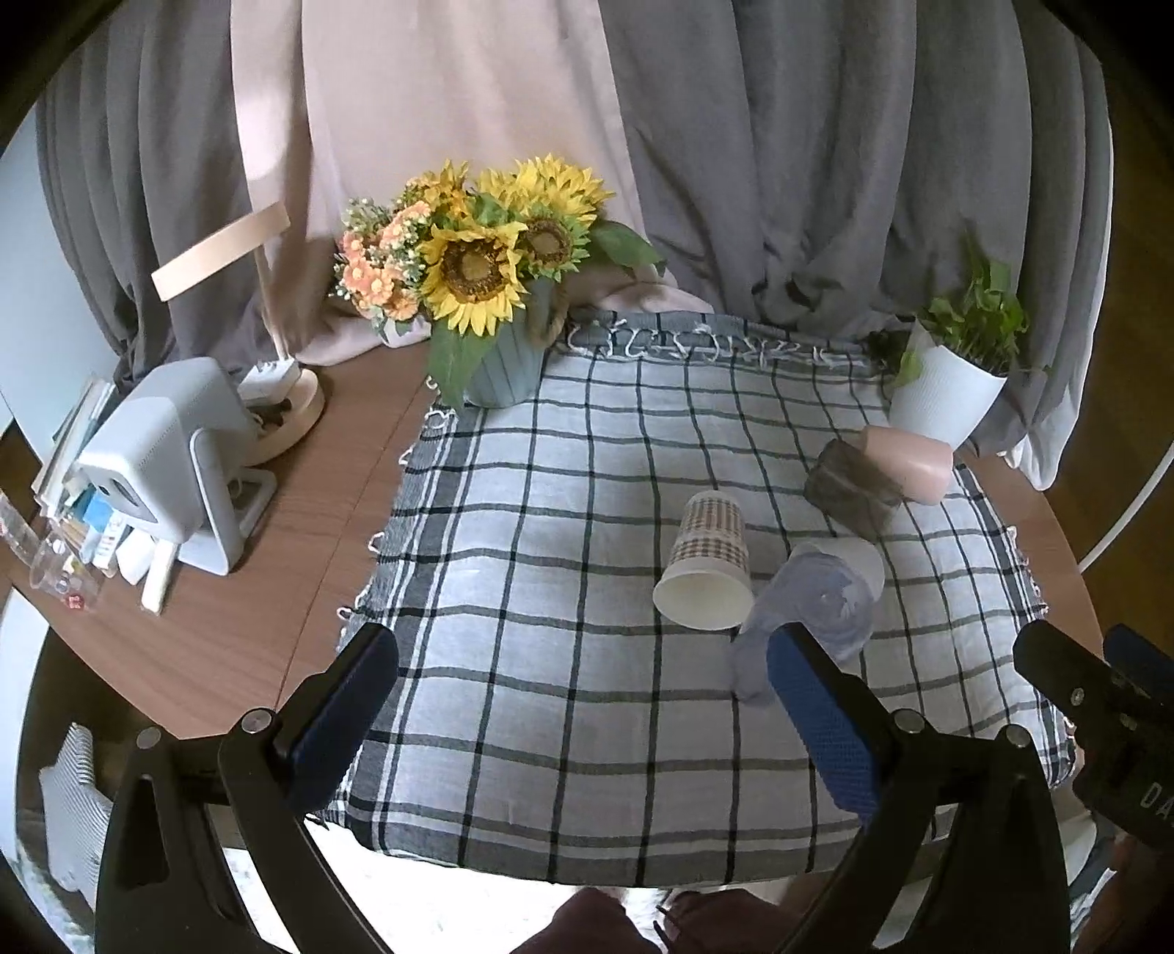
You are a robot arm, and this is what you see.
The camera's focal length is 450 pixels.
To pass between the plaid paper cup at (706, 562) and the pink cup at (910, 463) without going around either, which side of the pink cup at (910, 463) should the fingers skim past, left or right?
Left.
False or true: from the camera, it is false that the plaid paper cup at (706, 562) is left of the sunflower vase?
True.
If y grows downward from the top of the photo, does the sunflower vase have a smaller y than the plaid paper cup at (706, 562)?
Yes.
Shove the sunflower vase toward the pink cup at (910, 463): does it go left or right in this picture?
Right.
